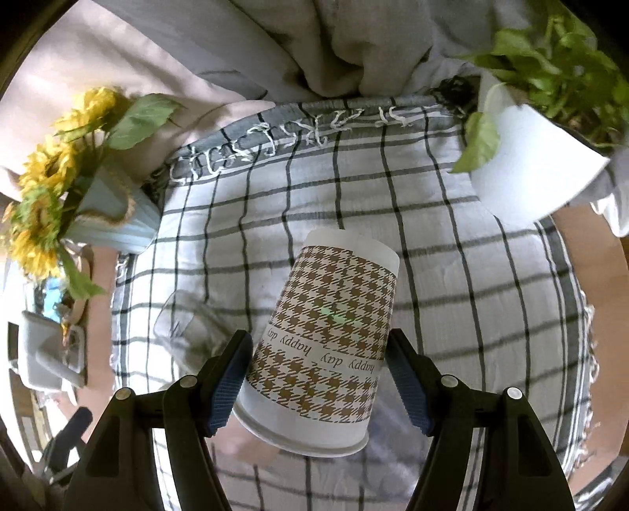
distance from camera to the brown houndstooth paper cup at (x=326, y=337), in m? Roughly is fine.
about 0.09 metres
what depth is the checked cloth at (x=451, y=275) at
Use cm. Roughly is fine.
about 21 centimetres
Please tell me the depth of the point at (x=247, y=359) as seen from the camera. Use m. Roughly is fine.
about 0.10 metres
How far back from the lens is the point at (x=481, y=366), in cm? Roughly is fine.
about 18 centimetres
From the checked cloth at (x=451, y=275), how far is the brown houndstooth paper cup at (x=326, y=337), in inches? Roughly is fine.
about 7 inches
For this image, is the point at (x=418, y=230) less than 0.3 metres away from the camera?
yes
